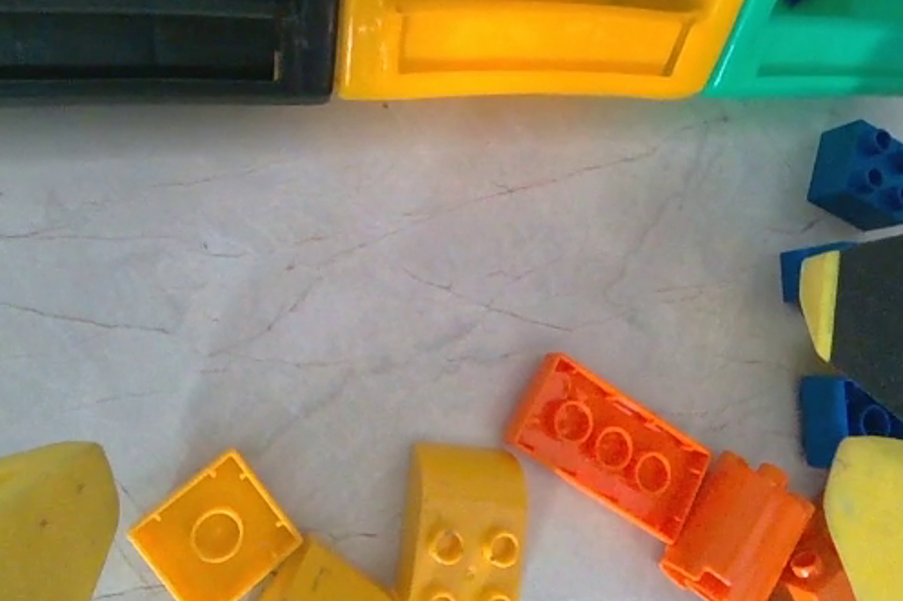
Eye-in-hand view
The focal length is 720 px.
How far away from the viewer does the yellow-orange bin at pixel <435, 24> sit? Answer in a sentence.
The distance from the camera to the yellow-orange bin at pixel <435, 24> is 19.2 centimeters.
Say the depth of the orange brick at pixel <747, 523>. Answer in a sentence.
Looking through the camera, the orange brick at pixel <747, 523> is about 21.4 centimeters away.
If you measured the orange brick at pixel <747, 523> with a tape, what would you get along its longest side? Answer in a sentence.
The object referred to as the orange brick at pixel <747, 523> is roughly 4.4 centimeters long.
